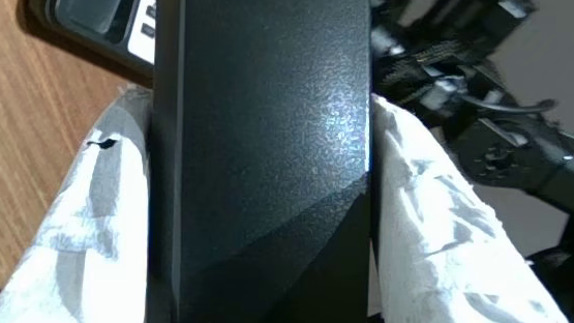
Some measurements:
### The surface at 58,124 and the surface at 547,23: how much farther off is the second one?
About 24.7 in.

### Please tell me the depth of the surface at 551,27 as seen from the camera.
About 40.8 in.

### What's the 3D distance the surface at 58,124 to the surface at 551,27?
About 32.9 in.

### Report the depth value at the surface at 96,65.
About 17.3 in.

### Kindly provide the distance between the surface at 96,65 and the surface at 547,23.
About 31.5 in.

